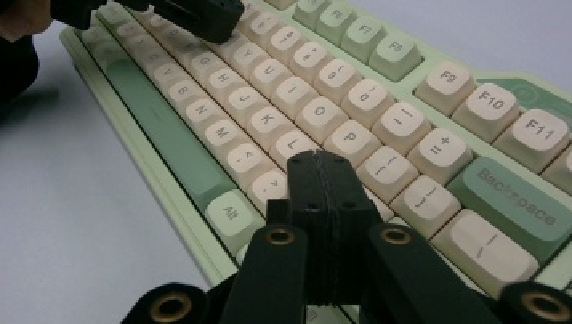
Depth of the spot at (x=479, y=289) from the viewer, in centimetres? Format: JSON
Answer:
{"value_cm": 10.9}
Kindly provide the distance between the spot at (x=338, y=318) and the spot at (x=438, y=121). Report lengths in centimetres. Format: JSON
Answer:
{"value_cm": 8.6}
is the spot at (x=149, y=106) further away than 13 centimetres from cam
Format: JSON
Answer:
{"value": true}
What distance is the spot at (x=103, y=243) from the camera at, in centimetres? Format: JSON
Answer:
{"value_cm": 16.8}
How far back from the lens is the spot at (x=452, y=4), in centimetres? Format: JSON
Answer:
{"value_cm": 22.4}
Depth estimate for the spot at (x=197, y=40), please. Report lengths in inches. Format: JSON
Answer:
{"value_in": 7.8}
